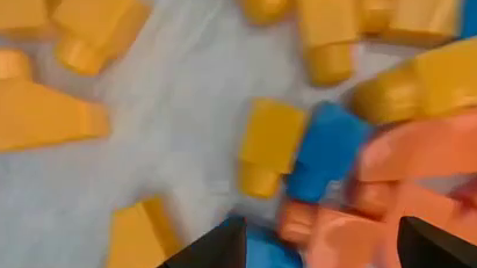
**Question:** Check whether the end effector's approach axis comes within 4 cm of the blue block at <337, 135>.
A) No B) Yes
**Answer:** B)

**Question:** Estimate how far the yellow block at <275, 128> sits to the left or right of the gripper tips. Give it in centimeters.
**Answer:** left 1.4 cm

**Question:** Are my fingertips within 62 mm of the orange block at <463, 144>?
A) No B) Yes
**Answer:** A)

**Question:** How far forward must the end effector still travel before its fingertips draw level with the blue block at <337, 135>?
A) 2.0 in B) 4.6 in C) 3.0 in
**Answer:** B)

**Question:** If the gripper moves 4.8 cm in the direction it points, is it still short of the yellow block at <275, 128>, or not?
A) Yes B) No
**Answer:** A)

